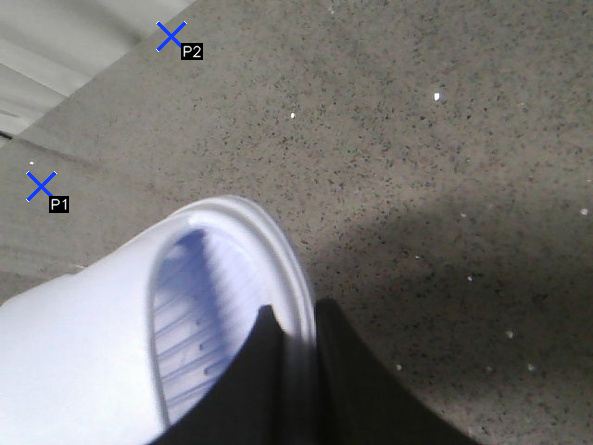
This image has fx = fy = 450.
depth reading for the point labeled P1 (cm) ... 72.8
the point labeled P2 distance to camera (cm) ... 58.5
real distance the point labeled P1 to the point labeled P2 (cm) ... 34.0
